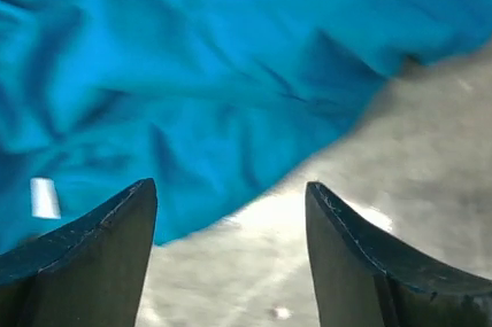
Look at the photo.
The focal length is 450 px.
By how much should the gripper move forward to bring its tips level with the small white label at 45,202, in mm? No need to be exact. Format: JSON
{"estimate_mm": 63}
How far apart sideways are the gripper tips and the small white label at 45,202, and in what direction, in mm? No need to be exact. Format: JSON Use signs: + is right.
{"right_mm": -117}
